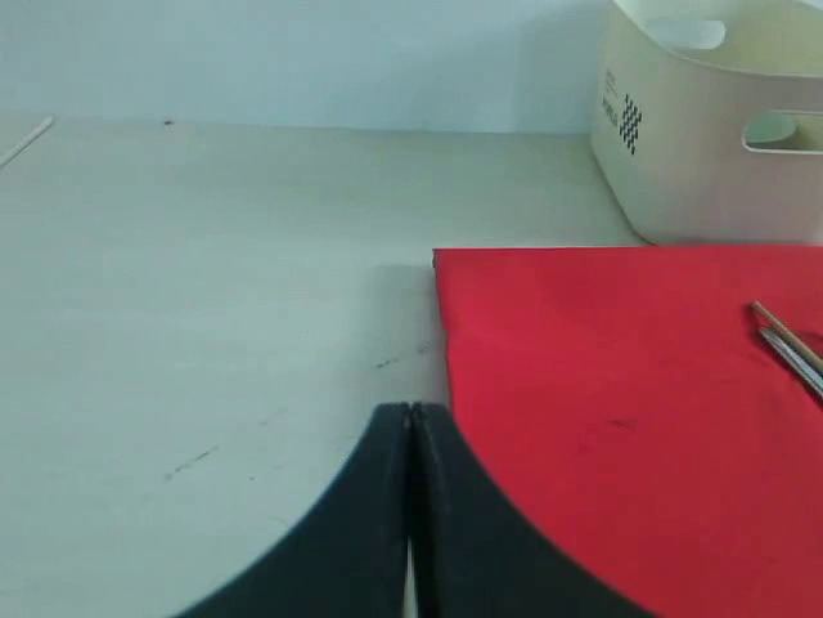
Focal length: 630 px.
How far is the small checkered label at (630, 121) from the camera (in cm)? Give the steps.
True size ≈ 3.6 cm
Endpoints: (627, 147), (634, 101)
Size in pixels = √((634 - 627)² + (147 - 101)²) = 47 px
Distance from the camera = focal length × true size / size in pixels = 630 × 3.6 / 47 = 48.3 cm
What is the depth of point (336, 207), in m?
0.533
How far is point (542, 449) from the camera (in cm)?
31.6
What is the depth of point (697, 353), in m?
0.378
